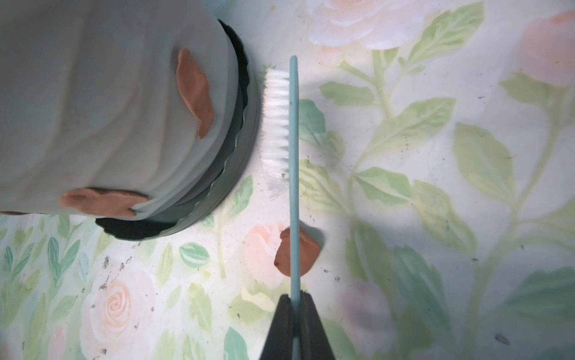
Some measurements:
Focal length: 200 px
Estimate depth: the black round saucer at 246,124. 0.174m
Which is nearest the camera out of the surface at 165,331 and the surface at 102,71? The surface at 102,71
Compared to the surface at 231,127, how much farther from the lens is the surface at 266,32? 0.040m
